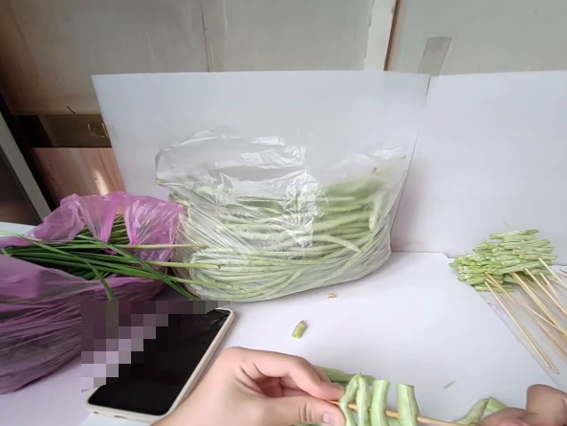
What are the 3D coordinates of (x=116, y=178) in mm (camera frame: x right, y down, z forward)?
(-330, -88, 605)

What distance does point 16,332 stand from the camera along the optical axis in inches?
8.44

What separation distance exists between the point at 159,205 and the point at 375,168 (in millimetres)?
270

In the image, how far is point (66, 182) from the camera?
628mm

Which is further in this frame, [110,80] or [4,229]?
[110,80]

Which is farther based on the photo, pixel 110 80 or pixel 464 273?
pixel 110 80

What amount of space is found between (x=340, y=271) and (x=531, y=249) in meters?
0.242

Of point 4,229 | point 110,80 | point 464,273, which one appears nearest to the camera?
point 4,229

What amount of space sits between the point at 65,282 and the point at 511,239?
0.503 meters

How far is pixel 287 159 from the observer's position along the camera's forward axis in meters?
0.352

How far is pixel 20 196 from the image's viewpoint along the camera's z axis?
23.14 inches

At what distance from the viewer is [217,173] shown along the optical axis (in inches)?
15.98

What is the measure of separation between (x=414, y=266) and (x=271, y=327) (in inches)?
11.79

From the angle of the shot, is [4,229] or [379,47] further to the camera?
[379,47]

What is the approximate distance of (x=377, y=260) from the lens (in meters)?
0.440

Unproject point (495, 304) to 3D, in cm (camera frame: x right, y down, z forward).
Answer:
(28.3, 16.2, 37.8)

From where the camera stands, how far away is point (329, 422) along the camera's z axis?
0.150 meters

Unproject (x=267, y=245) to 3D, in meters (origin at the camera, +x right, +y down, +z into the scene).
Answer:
(-0.019, 0.051, 0.352)

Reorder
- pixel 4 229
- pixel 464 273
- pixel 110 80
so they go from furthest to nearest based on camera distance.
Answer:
pixel 110 80, pixel 464 273, pixel 4 229

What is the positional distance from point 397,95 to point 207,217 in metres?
0.355

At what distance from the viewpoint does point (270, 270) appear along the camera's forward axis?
352mm

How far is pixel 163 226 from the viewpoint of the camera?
358 mm

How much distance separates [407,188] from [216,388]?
1.528 ft
